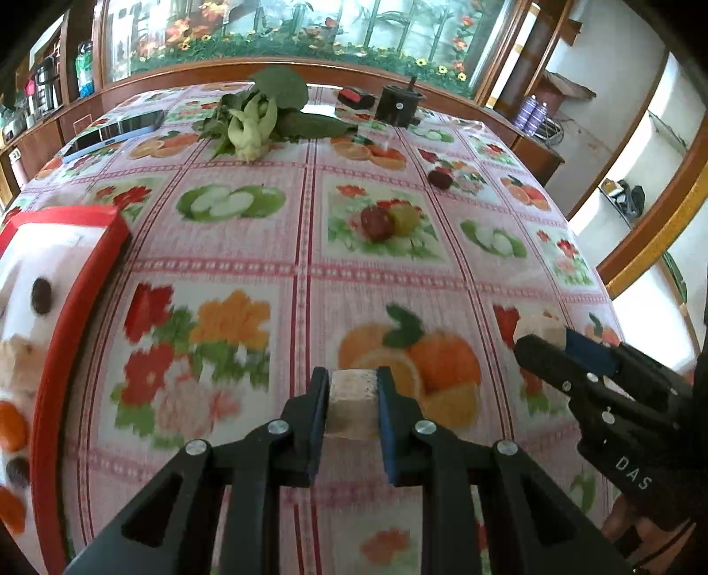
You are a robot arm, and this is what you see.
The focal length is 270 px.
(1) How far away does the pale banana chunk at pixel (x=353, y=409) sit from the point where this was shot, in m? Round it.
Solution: Around 0.10 m.
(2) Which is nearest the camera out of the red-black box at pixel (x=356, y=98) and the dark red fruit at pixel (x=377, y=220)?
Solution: That would be the dark red fruit.
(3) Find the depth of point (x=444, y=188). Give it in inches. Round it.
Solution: Depth: 10 in.
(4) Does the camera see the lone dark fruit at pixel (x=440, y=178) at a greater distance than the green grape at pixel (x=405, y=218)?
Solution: Yes
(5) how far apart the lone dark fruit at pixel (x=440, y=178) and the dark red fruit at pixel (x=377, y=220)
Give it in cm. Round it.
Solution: roughly 13 cm
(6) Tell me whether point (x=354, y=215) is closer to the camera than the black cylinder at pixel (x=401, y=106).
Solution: Yes
